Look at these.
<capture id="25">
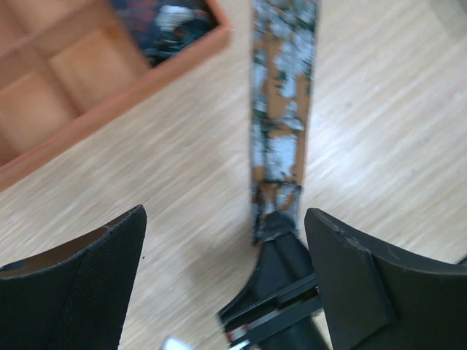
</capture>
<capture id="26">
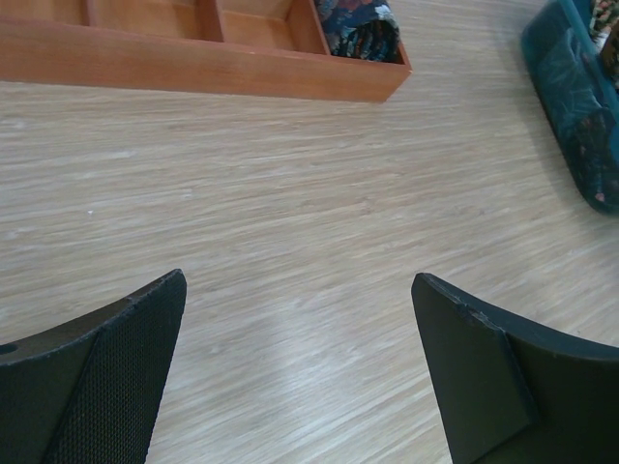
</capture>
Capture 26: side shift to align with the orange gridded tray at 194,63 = 8 cm left
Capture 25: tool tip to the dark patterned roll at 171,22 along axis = 16 cm
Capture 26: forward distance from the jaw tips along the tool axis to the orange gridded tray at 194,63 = 19 cm
